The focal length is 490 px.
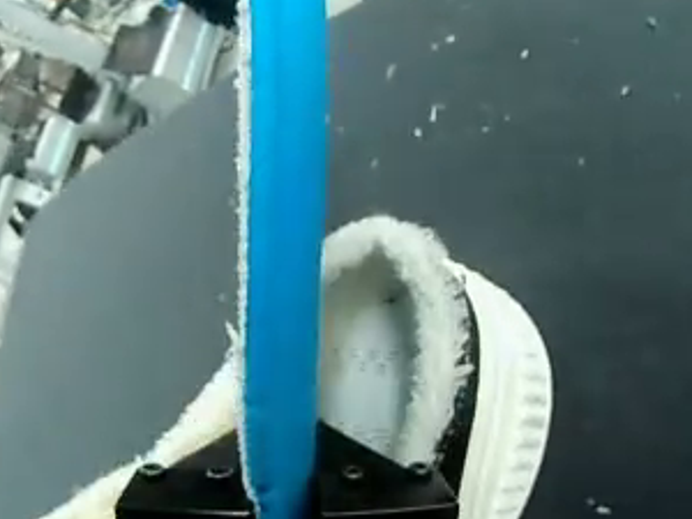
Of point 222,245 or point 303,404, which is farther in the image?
point 222,245

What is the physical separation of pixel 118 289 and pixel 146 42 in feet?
5.958

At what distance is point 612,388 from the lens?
0.381 feet

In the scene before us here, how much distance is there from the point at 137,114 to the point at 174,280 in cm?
215.7

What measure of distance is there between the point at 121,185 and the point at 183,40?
1.758m

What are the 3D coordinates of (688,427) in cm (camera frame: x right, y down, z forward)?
(9.1, 4.3, 9.9)

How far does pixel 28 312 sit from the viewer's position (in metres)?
0.421

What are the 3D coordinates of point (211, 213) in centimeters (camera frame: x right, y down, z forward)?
(-7.4, -2.5, 26.0)

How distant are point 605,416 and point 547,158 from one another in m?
0.083

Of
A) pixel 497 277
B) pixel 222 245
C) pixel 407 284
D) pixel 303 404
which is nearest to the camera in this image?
pixel 303 404

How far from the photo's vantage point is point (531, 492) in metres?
0.118

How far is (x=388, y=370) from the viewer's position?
0.125 m

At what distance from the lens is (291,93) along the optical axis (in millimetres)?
73

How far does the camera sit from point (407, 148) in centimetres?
18.9

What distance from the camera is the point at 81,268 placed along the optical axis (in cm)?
35.6

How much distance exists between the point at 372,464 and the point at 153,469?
45 mm

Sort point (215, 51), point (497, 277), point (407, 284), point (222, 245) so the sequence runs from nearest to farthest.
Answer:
point (407, 284) → point (497, 277) → point (222, 245) → point (215, 51)

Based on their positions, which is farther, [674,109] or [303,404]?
[674,109]

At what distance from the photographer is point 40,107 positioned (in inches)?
132.31

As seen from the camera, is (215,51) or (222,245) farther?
(215,51)

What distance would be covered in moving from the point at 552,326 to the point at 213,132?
23.3cm

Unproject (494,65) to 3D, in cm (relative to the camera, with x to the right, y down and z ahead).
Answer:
(6.0, -7.5, 17.4)

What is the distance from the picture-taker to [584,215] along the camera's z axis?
0.137 meters
